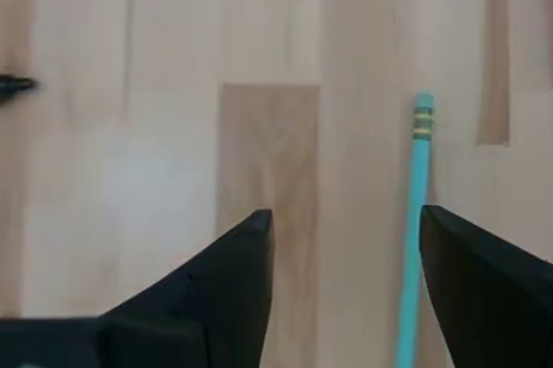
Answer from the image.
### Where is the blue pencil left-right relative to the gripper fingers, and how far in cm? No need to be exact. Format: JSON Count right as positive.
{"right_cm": 4}

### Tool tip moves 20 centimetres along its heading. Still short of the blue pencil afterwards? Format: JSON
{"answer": false}

